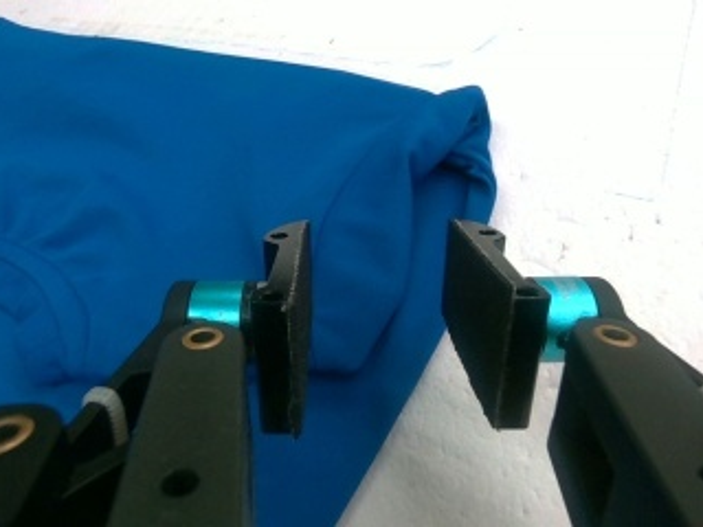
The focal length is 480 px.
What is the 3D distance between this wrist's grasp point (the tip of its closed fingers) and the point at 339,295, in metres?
0.023

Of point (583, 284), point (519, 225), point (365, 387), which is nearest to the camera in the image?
point (583, 284)

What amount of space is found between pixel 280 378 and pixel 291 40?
0.208 meters

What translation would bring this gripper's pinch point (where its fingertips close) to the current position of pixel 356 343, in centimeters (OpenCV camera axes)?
(-0.3, 1.5, 1.6)

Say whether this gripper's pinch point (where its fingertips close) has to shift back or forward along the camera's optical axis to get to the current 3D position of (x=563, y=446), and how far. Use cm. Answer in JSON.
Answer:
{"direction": "back", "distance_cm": 3.7}

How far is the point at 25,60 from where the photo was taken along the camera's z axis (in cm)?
25.3

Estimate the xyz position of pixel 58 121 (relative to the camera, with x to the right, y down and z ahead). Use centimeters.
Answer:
(-14.1, -6.8, 22.2)

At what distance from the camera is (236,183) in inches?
7.09

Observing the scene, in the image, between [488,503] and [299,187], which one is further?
[299,187]

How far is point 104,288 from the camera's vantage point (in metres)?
0.159

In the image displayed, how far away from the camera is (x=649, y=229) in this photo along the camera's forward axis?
146 mm

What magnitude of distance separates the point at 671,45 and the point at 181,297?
21.1 centimetres

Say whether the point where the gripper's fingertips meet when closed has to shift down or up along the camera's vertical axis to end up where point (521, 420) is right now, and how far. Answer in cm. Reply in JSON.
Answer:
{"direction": "down", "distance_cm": 2.1}

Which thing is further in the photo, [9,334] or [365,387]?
[9,334]

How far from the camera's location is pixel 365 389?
13.1 centimetres

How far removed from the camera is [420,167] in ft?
0.534

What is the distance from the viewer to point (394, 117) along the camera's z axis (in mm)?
182

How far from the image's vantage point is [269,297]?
0.257 feet

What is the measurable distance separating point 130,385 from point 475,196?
0.404ft

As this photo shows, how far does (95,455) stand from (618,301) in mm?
83

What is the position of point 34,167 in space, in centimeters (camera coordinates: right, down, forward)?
(-14.0, -4.2, 20.3)

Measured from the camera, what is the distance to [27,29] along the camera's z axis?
0.271m

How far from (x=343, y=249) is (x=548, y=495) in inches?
3.20

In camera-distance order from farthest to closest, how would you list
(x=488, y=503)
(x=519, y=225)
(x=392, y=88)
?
(x=392, y=88)
(x=519, y=225)
(x=488, y=503)

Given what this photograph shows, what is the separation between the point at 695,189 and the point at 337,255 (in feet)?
0.370

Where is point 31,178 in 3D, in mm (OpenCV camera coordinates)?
(-137, -36, 198)

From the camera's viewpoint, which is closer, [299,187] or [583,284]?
[583,284]
